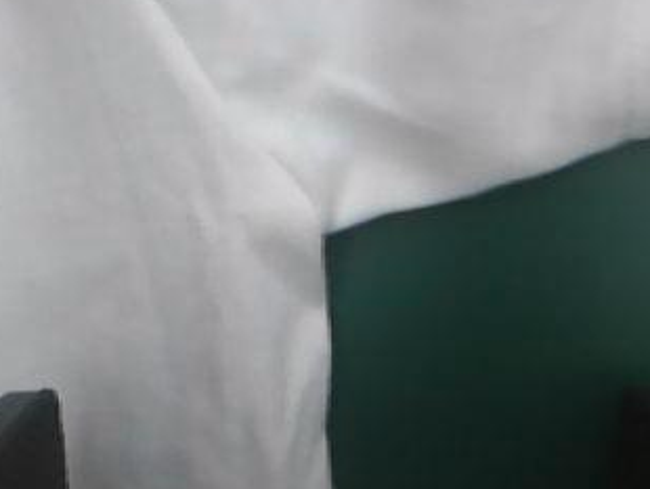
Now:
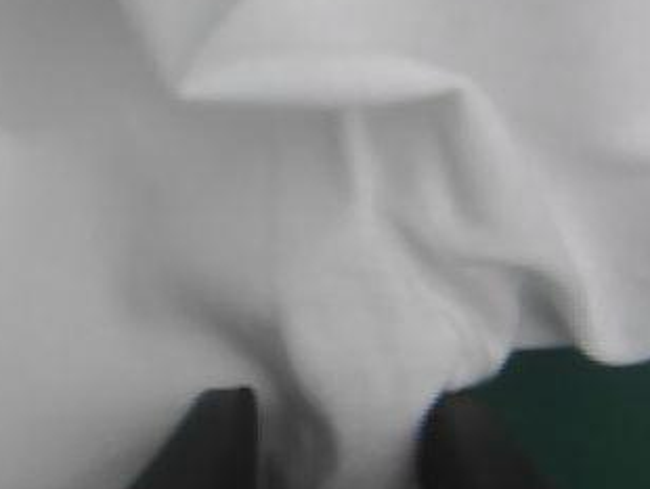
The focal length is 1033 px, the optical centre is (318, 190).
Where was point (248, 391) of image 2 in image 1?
on the gripper
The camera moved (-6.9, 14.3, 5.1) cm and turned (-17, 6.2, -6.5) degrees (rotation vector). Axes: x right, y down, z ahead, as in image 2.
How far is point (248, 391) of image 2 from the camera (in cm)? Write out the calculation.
In image 1: it moves with the camera, so can't triangulate
Depth by eye ~ 11.9 cm
